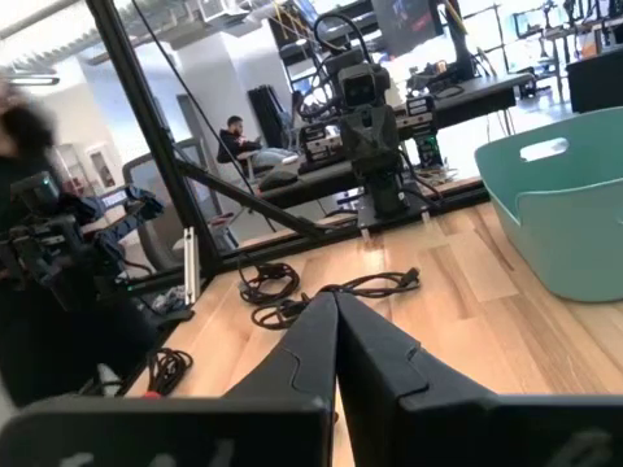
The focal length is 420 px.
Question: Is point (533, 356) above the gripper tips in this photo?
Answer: no

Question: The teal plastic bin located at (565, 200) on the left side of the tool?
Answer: no

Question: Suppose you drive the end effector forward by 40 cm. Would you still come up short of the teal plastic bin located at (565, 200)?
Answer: no

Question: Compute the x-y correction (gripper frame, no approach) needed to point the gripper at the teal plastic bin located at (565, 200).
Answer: 20.8 cm to the right; 3.6 cm down

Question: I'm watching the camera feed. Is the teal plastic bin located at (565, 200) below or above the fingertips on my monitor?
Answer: above

